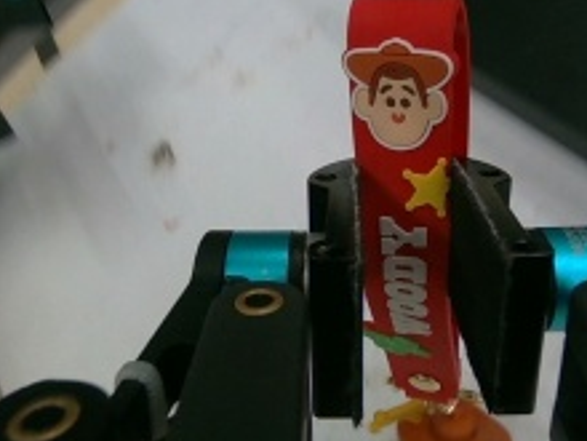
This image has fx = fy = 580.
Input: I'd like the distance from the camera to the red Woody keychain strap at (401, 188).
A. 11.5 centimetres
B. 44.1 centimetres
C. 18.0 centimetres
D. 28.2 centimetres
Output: A
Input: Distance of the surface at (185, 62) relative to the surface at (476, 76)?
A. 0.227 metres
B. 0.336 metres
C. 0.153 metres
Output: A
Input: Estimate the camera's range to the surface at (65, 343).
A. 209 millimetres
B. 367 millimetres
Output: B
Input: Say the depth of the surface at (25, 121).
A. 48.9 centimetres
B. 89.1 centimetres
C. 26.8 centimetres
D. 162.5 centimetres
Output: A
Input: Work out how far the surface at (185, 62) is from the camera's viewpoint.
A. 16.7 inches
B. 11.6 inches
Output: A
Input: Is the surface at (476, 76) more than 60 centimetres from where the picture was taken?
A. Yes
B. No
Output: B
